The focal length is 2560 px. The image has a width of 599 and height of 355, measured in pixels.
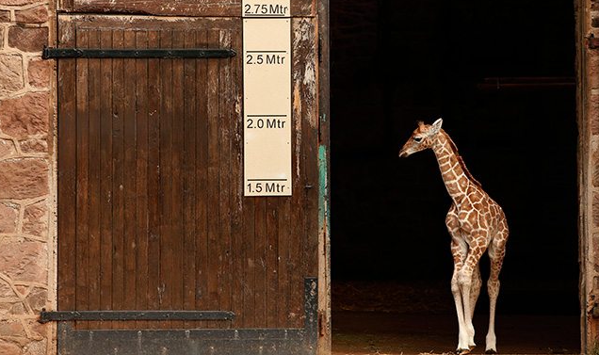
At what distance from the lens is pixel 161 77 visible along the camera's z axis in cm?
1855

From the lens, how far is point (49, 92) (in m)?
18.3

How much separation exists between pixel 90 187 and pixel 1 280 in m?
0.93

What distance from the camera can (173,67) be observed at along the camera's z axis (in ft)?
60.9

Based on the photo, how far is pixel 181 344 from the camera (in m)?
18.5

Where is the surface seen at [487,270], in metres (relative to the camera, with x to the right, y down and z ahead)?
(2.27, 1.13, 30.86)

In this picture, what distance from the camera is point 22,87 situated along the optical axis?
1830 centimetres

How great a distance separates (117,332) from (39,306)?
603 mm

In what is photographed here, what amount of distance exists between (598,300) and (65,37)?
4331 mm

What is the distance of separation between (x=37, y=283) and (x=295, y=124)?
7.22 feet

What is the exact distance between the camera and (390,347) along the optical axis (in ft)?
70.1

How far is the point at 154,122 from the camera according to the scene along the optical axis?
18518 millimetres

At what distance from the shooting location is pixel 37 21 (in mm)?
18300

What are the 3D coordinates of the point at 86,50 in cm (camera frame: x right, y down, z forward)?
(-154, -91, 1839)

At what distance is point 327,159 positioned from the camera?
1875 centimetres

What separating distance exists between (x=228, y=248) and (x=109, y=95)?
1401 millimetres

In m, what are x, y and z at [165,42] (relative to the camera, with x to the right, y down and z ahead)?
(-0.97, -0.98, 18.53)

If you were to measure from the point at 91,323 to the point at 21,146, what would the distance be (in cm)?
137
